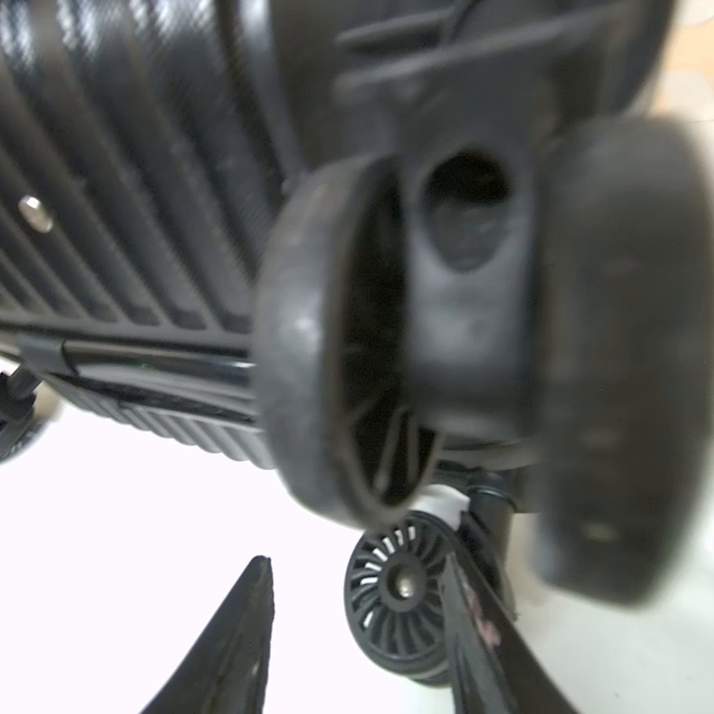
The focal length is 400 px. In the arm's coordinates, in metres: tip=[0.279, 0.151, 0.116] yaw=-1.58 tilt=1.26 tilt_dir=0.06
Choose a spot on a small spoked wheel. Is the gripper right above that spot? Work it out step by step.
Small spoked wheel: pixel (397, 593)
Where the gripper would land: (365, 585)
Error right in the image: about -0.001 m
Error up in the image: about 0.019 m
Image right, in the arm's axes = (cos(yaw), sin(yaw)) = (cos(-1.58), sin(-1.58)) = (-0.009, -1.000)
Image up, in the arm's axes = (-sin(yaw), cos(yaw)) = (1.000, -0.009)
Move = error right * image right + error up * image up = -0.001 * (-0.009, -1.000) + 0.019 * (1.000, -0.009) = (0.019, 0.001) m
New position = tip + move = (0.279, 0.151) + (0.019, 0.001) = (0.298, 0.152) m
Length of the move = sqrt(0.019^2 + 0.001^2) = 0.019 m
Lined up (within 0.02 m)? 0.019 < 0.02, so yes
